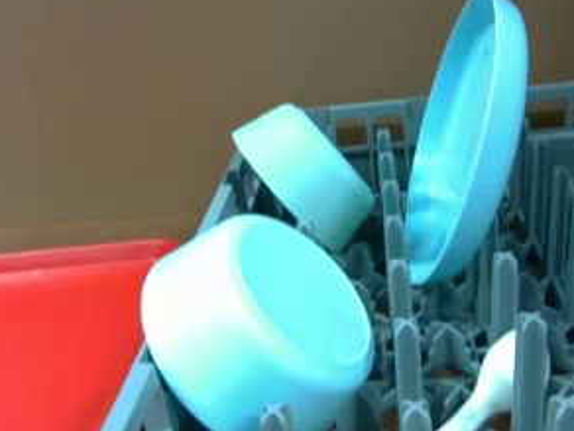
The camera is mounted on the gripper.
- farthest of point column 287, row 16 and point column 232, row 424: point column 287, row 16
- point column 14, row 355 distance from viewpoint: 45 cm
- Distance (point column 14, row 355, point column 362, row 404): 26 cm
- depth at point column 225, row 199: 41 cm
